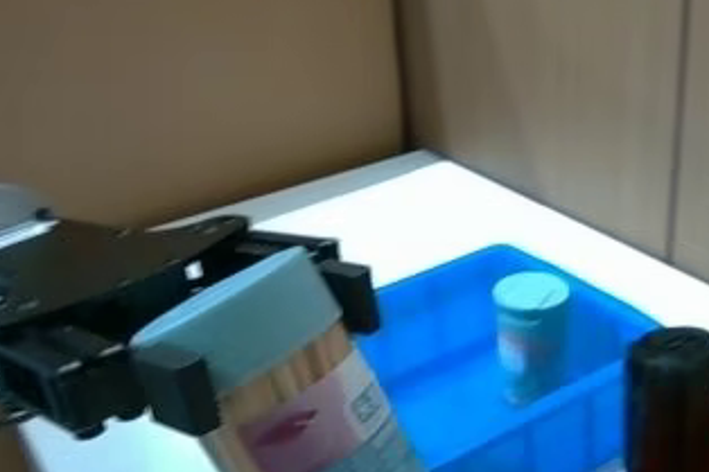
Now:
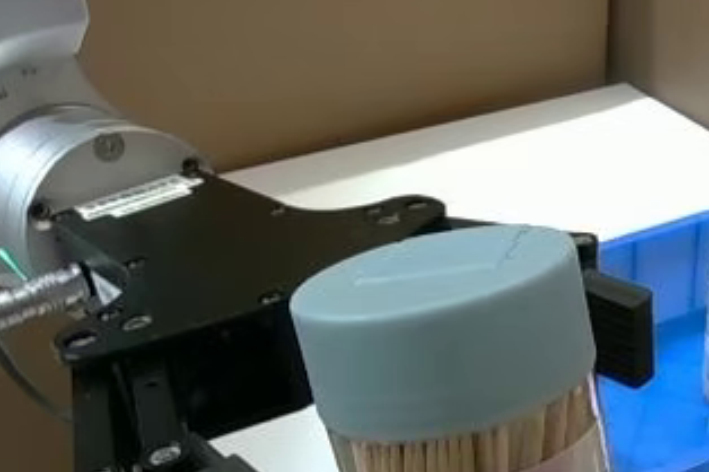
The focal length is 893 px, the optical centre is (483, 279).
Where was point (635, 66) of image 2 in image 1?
[430, 135]
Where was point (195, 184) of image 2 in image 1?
[49, 225]
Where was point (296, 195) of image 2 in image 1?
hidden
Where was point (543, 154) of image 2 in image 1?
[353, 216]
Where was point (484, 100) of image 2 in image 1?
[296, 173]
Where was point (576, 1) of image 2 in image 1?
[372, 80]
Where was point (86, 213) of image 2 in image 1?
out of view
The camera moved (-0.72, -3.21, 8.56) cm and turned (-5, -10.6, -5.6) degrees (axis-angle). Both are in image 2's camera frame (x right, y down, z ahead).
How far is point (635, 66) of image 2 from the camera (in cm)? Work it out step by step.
In image 1: (430, 135)
Lens distortion: small
Corrected for the turn = (430, 135) rotated by (5, 10.6, 5.6) degrees = (615, 56)
Disparity in x = 615 − 635 = -20 px
Pixels from centre = 615 − 483 = 132 px
Depth = (focal length × move right − pixels from centre × move ahead) ÷ disparity = (893 × (-0.72) − 132 × 8.56) ÷ (-20) = (-642.96 − 1129.92) ÷ (-20) = -1772.88 ÷ (-20) = 88.6 cm
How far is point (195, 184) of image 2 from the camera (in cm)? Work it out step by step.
In image 1: (49, 225)
Lens distortion: small
Corrected for the turn = (49, 225) rotated by (5, 10.6, 5.6) degrees = (245, 120)
Disparity in y = 120 − 184 = -64 px
Pixels from centre = 120 − 279 = -159 px
Depth = (focal length × move down − pixels from centre × move ahead) ÷ disparity = (893 × (-3.21) − (-159) × 8.56) ÷ (-64) = (-2866.53 − (-1361.04)) ÷ (-64) = -1505.49 ÷ (-64) = 23.5 cm
